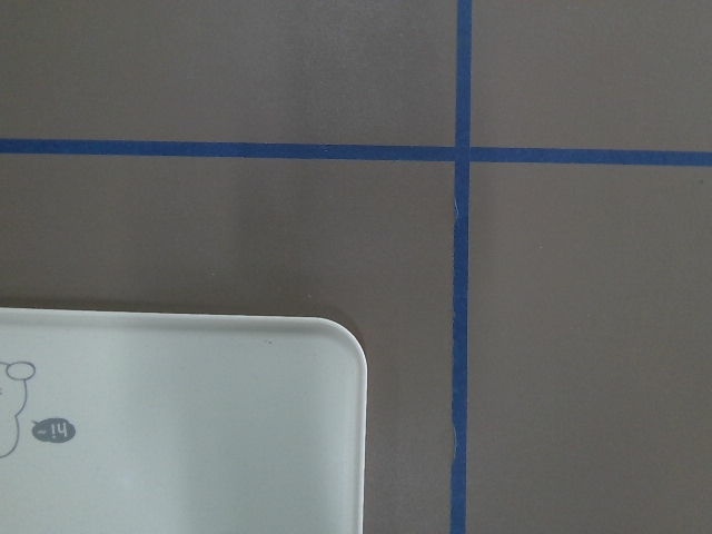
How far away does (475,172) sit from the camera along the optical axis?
34.7 centimetres

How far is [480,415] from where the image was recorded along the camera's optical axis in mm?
340

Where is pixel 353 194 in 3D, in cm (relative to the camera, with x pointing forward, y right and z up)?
(34.7, -0.2, 4.8)

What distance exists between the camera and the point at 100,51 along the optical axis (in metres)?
0.35

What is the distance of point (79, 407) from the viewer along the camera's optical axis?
1.106 feet

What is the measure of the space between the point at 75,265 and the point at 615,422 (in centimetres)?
37.6

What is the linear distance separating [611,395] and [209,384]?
266 millimetres

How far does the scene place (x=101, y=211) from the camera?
0.35m

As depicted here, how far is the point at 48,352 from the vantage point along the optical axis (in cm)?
33.8

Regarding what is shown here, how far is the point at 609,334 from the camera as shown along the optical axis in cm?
34.3

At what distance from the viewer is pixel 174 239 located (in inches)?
13.59

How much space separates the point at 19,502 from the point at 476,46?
0.43m

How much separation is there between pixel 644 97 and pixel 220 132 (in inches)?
11.41

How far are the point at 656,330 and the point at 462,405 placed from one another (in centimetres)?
14.0

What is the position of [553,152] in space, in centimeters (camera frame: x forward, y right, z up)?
(34.8, 13.4, 7.6)

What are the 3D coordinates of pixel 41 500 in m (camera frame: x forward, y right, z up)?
(0.334, -0.206, -0.154)

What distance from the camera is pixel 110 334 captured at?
33.9 cm

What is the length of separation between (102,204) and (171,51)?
0.11 metres
